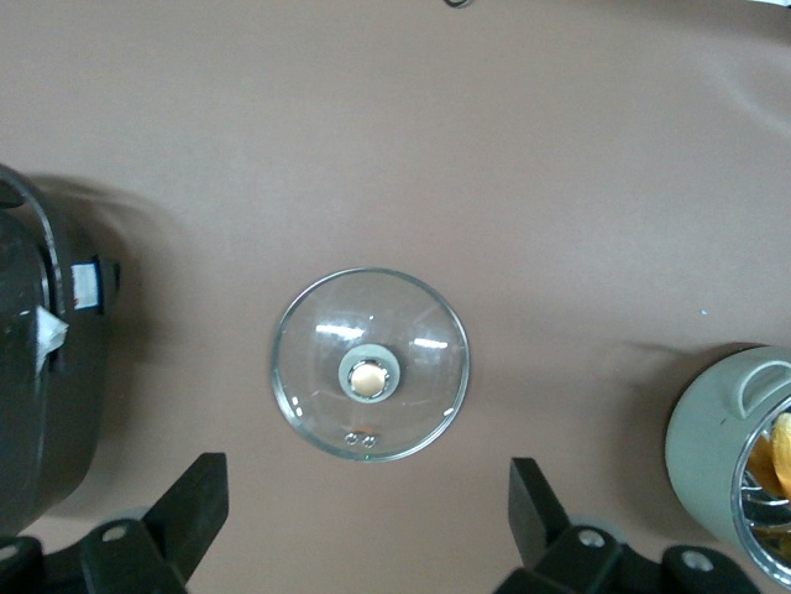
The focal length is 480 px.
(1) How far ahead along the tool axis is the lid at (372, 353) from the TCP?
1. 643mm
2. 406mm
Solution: 2
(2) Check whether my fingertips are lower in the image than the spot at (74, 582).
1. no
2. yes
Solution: 1
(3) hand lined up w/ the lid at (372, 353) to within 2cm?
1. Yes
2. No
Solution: 2
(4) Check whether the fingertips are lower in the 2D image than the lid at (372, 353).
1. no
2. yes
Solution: 2
